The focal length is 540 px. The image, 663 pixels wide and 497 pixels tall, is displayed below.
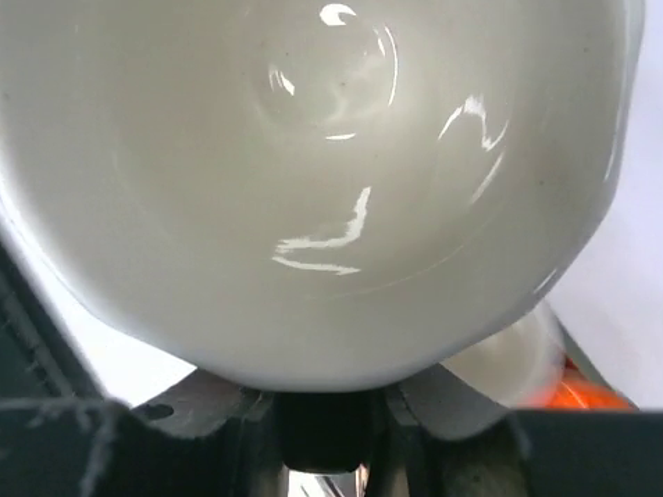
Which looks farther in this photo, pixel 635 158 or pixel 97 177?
pixel 635 158

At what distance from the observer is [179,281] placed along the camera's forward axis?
0.082 meters

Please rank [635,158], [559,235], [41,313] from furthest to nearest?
[41,313]
[635,158]
[559,235]

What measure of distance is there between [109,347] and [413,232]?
373mm

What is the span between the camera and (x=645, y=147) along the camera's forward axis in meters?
0.375

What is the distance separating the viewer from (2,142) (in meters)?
0.074

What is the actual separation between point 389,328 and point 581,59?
0.152ft

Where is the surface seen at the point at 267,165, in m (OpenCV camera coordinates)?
(-0.011, -0.015, 0.097)

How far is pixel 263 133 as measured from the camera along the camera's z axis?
9.9 centimetres

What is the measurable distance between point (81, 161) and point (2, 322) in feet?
1.342

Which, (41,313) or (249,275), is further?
(41,313)

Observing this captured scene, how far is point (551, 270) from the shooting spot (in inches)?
2.98

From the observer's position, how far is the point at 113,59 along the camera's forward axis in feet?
0.275

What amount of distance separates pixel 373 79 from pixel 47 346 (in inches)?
15.75

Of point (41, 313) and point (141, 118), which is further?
point (41, 313)

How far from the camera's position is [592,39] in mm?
73

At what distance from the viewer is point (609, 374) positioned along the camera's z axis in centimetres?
36.5

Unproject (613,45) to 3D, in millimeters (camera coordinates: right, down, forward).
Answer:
(37, -27, 71)

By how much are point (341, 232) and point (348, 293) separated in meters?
0.012

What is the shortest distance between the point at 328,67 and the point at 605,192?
0.052 m

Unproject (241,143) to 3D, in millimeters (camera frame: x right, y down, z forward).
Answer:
(-16, -19, 97)

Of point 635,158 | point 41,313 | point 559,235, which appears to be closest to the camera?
point 559,235

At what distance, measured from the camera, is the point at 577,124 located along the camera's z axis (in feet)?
0.248
